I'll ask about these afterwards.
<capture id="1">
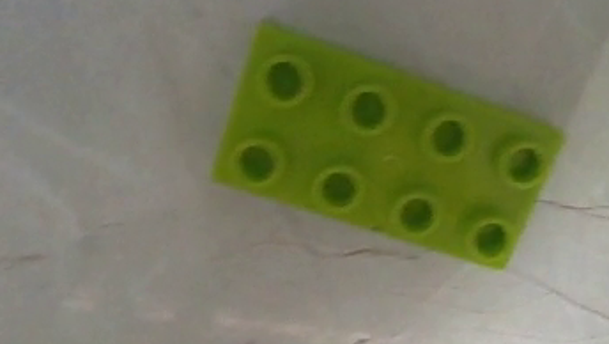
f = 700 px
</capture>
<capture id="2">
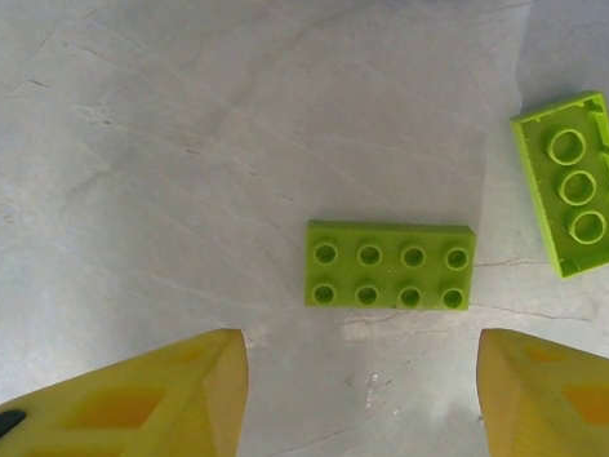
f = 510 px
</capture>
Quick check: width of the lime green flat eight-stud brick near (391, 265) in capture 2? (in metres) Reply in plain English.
I'd put it at 0.032 m.
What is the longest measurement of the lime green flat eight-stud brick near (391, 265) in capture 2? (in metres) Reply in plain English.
0.062 m or so.
